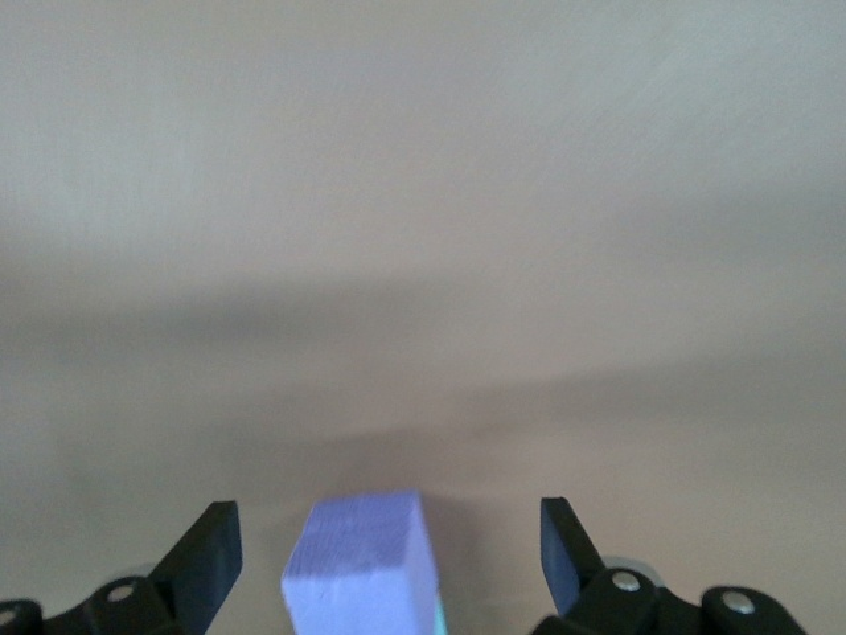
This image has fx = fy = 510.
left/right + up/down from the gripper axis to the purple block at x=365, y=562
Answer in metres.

0.015 to the left and 0.051 down

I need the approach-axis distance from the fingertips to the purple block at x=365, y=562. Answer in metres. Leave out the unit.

0.049

